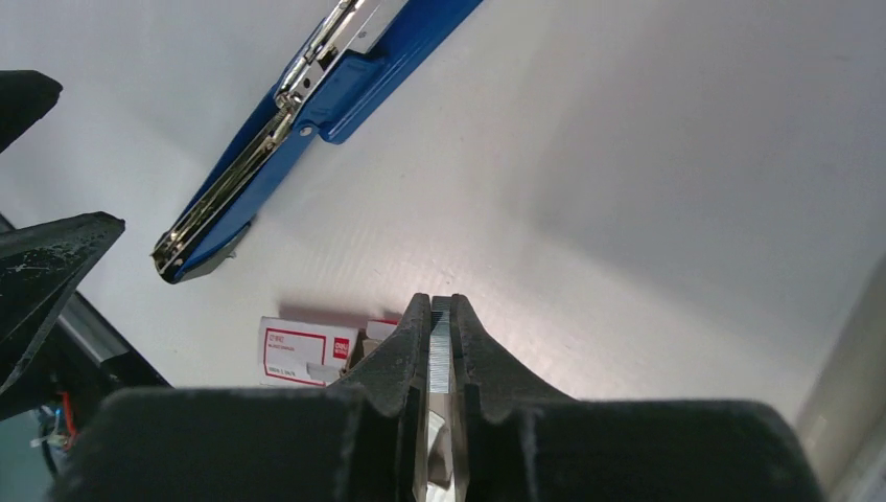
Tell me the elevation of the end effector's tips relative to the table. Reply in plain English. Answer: The tips are 4.7cm up.
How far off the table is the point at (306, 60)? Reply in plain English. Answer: Its height is 2.9cm.
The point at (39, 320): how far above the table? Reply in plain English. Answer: Its height is 10.1cm.
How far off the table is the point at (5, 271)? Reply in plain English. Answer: Its height is 11.2cm.
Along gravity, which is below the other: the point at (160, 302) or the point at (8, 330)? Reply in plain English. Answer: It's the point at (160, 302).
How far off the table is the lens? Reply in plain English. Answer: It's 17.4cm up.
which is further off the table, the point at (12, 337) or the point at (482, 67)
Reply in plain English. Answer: The point at (12, 337) is higher.
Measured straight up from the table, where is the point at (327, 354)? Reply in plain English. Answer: Its height is 1.6cm.
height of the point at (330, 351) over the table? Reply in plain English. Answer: It's 1.5cm up.
